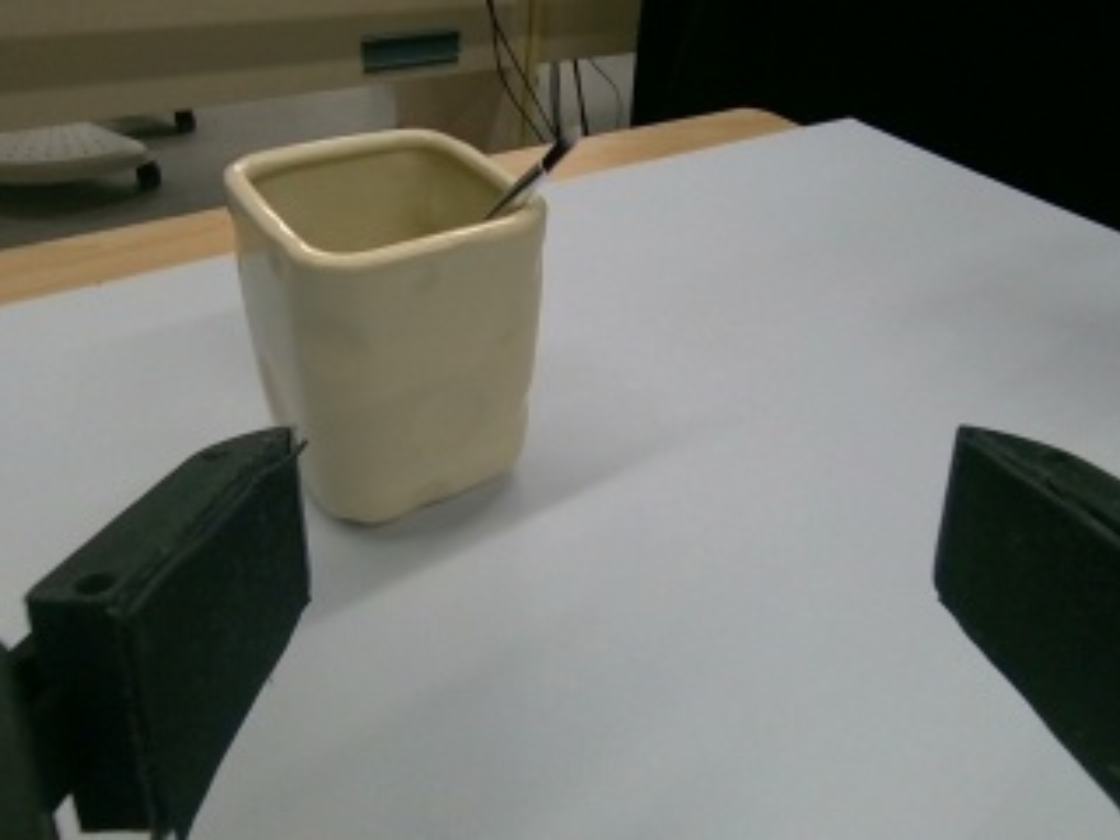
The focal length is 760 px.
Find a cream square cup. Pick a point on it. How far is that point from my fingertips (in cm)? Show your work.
Where the fingertips would meet: at (608, 470), depth: about 11.4 cm
Cream square cup: at (390, 285), depth: about 20.3 cm
Ahead = object depth - fingertip depth = 20.3 - 11.4 = 8.9 cm
Right of the fingertips: about -5.1 cm
Down from the fingertips: about -4.4 cm
Straight-line distance = sqrt(ahead^2 + right^2 + down^2) = sqrt(8.9^2 + (-5.1)^2 + (-4.4)^2) = 11.2 cm
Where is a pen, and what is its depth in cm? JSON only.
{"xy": [523, 187], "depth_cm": 23.5}
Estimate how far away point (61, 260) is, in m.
0.416
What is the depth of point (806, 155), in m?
0.580
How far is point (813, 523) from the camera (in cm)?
28.8
